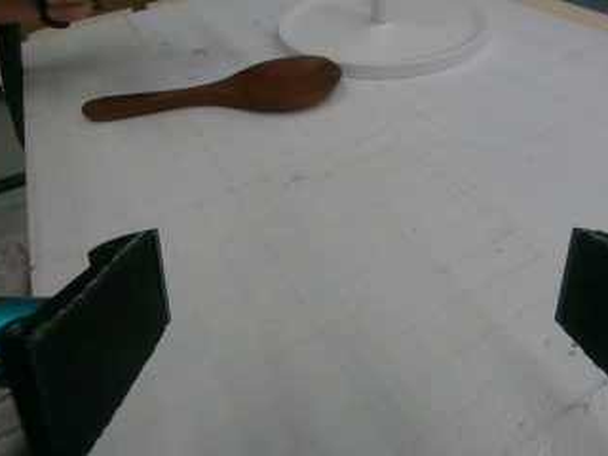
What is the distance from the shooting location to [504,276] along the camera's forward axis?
0.657 ft

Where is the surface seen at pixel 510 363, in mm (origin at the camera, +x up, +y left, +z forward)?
(-57, -87, 170)

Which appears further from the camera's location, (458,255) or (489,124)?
(489,124)

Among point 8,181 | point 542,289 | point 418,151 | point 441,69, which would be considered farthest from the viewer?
point 8,181

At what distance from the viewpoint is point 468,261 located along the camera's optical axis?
20.9 cm

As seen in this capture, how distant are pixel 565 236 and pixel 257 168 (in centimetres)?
18.8

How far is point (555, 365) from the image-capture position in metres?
0.167

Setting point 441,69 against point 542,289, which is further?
point 441,69

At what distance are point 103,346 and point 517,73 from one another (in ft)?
1.225

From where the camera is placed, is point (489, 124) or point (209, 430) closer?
point (209, 430)

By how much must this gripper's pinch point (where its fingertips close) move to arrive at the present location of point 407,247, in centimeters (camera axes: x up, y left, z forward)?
(-0.4, -4.3, 10.7)

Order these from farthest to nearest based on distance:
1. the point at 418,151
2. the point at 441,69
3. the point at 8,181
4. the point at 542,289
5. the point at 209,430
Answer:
the point at 8,181 → the point at 441,69 → the point at 418,151 → the point at 542,289 → the point at 209,430

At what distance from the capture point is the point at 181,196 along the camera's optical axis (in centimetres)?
26.9

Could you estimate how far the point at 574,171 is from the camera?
0.811 ft

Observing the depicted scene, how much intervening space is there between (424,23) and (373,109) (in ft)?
0.496

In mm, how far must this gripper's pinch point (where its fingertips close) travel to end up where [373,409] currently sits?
85

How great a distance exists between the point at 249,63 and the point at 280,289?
0.269 metres

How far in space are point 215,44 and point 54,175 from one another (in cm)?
22.3

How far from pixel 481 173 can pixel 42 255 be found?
26.9 centimetres

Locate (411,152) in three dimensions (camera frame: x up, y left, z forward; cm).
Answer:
(5.1, -7.3, 27.6)

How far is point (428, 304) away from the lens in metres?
0.194

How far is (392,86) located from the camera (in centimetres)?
34.1

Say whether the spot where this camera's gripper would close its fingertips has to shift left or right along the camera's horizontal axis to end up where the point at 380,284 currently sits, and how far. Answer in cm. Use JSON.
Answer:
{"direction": "right", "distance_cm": 2.6}

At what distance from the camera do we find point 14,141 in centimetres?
156.5

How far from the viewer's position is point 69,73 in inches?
16.67

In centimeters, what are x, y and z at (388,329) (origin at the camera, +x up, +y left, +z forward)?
(-4.6, -3.9, 18.8)

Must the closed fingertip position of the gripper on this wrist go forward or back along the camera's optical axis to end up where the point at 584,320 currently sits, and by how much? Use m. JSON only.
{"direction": "back", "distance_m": 0.027}
